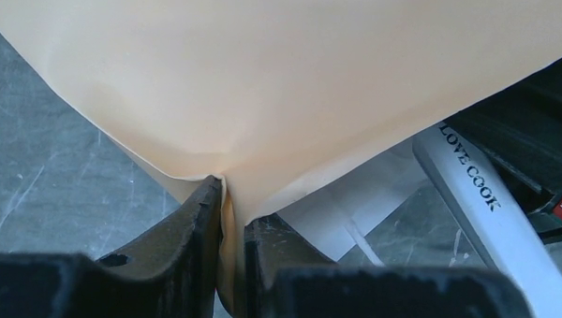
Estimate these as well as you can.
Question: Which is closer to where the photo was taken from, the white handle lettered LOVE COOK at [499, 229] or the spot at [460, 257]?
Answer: the white handle lettered LOVE COOK at [499, 229]

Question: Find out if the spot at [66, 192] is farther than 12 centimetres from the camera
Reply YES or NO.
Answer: YES

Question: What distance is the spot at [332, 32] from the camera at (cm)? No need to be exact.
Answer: 19 centimetres

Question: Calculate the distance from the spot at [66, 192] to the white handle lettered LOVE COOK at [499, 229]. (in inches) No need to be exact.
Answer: 10 inches

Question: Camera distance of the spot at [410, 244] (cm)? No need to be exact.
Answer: 31 centimetres

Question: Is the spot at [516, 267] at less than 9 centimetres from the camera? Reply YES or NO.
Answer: NO

